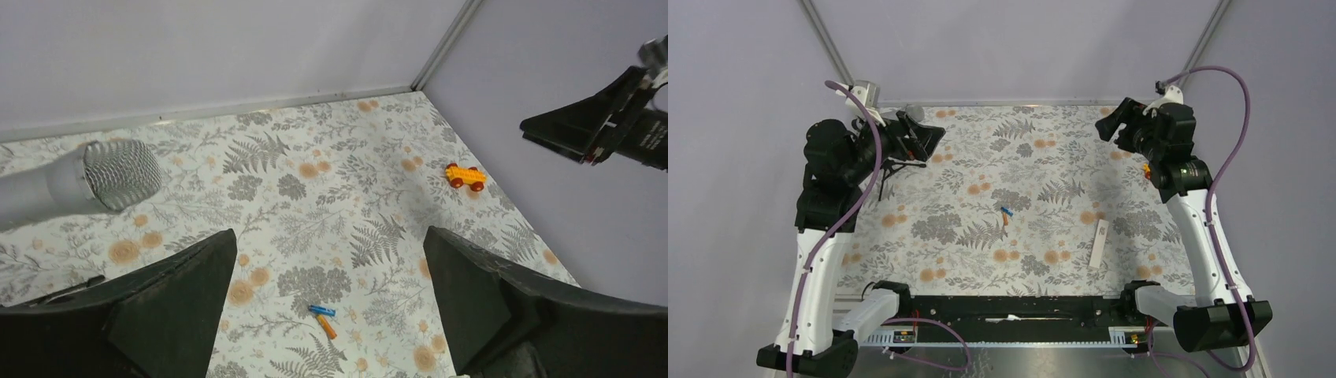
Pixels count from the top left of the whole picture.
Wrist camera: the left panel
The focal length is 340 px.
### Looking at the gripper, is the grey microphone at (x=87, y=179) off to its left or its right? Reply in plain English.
The grey microphone at (x=87, y=179)? left.

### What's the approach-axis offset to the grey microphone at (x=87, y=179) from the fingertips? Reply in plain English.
Roughly 2.0 inches ahead of the tips.

